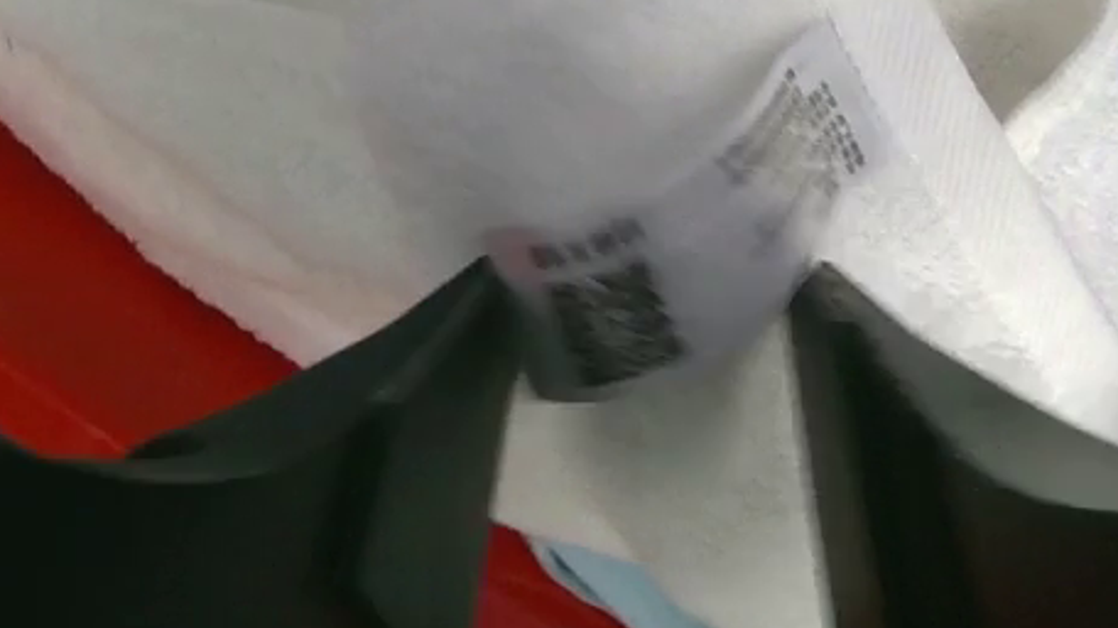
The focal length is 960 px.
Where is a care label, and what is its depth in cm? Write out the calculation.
Pixel: (655, 285)
Endpoints: (533, 345), (879, 126)
Size in pixels = √((879 − 533)² + (345 − 126)²) = 409 px
True size ≈ 6.2 cm
Depth = focal length × true size ÷ size in pixels = 960 × 6.2 ÷ 409 = 14.6 cm
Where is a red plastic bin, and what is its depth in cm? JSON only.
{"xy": [18, 302], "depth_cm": 17.5}
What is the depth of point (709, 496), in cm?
16.4
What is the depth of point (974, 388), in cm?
9.7
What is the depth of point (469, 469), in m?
0.112
